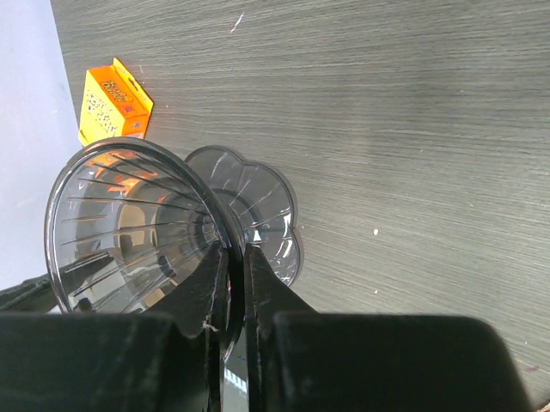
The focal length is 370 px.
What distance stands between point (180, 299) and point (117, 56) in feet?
1.722

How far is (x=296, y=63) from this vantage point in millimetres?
336

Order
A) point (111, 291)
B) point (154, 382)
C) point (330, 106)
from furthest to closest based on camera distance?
point (330, 106), point (111, 291), point (154, 382)

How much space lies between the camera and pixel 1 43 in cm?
60.0

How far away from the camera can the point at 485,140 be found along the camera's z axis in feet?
0.868

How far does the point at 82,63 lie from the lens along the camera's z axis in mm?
577

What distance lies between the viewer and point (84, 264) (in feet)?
0.568

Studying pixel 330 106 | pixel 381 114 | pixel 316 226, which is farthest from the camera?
pixel 316 226

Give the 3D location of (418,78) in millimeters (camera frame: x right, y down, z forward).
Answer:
(104, -92, 278)

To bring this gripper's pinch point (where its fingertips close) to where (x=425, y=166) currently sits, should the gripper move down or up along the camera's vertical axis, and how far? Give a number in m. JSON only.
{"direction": "up", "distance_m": 0.047}

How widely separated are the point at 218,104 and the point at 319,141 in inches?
5.28

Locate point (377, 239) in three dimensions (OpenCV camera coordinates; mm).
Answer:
(91, 31, 342)

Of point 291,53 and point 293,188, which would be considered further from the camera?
point 293,188

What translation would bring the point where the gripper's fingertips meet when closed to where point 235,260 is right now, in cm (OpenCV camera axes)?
(0.2, 0.1, -2.6)

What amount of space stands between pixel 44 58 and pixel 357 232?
663mm

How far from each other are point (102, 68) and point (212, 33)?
0.214 metres

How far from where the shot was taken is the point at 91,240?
6.86 inches

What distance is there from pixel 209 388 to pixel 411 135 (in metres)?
0.274

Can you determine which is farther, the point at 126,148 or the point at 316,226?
the point at 316,226

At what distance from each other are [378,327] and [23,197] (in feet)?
2.668

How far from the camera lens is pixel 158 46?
44.7 cm

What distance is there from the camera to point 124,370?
1.18 inches

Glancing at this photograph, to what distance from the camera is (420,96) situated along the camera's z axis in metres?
0.281

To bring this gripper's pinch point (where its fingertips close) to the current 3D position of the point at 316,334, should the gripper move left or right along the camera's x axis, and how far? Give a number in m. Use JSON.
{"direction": "right", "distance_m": 0.019}

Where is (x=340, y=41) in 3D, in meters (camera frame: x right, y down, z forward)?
(0.052, -0.133, 0.304)

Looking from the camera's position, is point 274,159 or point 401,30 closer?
point 401,30

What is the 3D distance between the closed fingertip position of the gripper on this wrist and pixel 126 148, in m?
0.062
